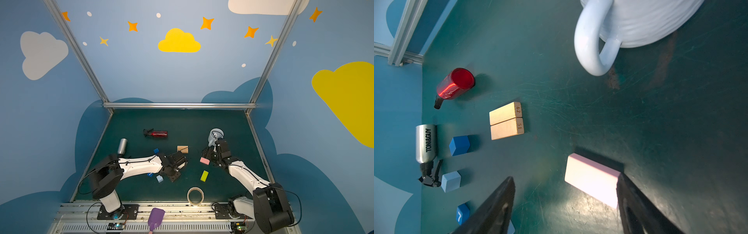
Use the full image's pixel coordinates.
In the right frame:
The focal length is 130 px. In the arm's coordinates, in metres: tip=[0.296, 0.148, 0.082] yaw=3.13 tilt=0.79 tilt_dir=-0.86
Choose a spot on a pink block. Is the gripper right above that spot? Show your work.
Pink block: pixel (592, 180)
Where the gripper would land: (592, 160)
Error right in the picture ≈ 0.002 m
Error up in the picture ≈ -0.018 m
Picture right, in the arm's axes = (cos(yaw), sin(yaw)) = (cos(3.13), sin(3.13)) = (-1.000, 0.012)
Picture up, in the arm's axes = (-sin(yaw), cos(yaw)) = (-0.012, -1.000)
Move = error right · picture right + error up · picture up = 0.002 · (-1.000, 0.012) + (-0.018) · (-0.012, -1.000) = (-0.002, 0.018) m
Goal = tip + move = (0.296, 0.148) + (-0.002, 0.018) = (0.294, 0.166) m
Distance to move = √((-0.002)² + 0.018²) = 0.018 m
Lined up (within 0.02 m)? 0.018 < 0.02, so yes
